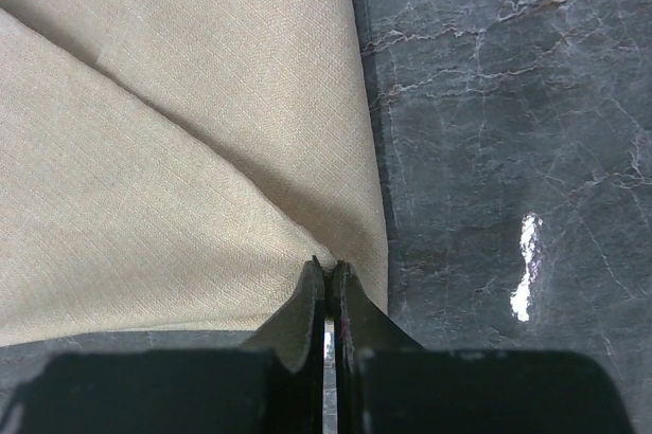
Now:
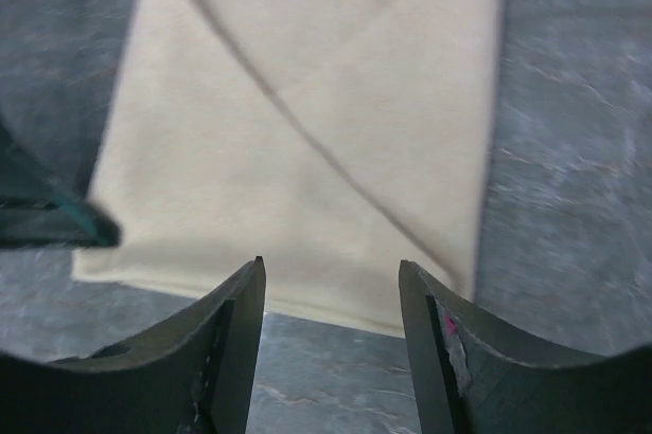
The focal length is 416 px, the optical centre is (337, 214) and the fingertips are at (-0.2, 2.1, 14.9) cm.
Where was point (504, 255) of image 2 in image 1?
[429, 184]
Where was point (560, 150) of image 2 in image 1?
[471, 1]
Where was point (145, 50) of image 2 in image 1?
out of view
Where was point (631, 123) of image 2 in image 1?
out of view
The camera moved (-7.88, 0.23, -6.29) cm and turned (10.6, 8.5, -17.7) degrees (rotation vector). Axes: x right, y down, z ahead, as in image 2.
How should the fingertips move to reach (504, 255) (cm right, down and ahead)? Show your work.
In image 1: (429, 184)
Lens distortion: small
With the camera's turn undone = (429, 184) rotated by (-10.6, -8.5, 17.7) degrees = (360, 280)
Disparity in x = 360 - 504 = -144 px
Pixels from centre = 360 - 337 = 23 px
Depth = (focal length × move right - pixels from centre × move ahead) / disparity = (416 × (-7.88) - 23 × (-6.29)) / (-144) = (-3278.08 - (-144.67)) / (-144) = -3133.41 / (-144) = 21.8 cm
Right of the camera = (x - centre x) × depth / focal length = (504 - 337) × 21.8 / 416 = 8.8 cm
Down from the camera = (y - centre y) × depth / focal length = (255 - 214) × 21.8 / 416 = 2.1 cm
From the fingertips = (right, down, depth) - fingertips = (8.8, 2.1, 21.8) - (-0.2, 2.1, 14.9) = (9.0, 0.0, 6.9) cm
Between the fingers? no
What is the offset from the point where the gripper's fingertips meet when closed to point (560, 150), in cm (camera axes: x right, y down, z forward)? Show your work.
In image 1: (471, 1)
Lens distortion: small
With the camera's turn undone = (471, 1) rotated by (-10.6, -8.5, 17.7) degrees = (441, 132)
Disparity in x = 441 - 560 = -119 px
Pixels from centre = 441 - 337 = 104 px
Depth = (focal length × move right - pixels from centre × move ahead) / disparity = (416 × (-7.88) - 104 × (-6.29)) / (-119) = (-3278.08 - (-654.16)) / (-119) = -2623.92 / (-119) = 22.0 cm
Right of the camera ≈ 11.9 cm
Down from the camera ≈ -3.4 cm
From the fingertips = (right, down, depth) - fingertips = (11.9, -3.4, 22.0) - (-0.2, 2.1, 14.9) = (12.1, -5.5, 7.1) cm
Between the fingers? no
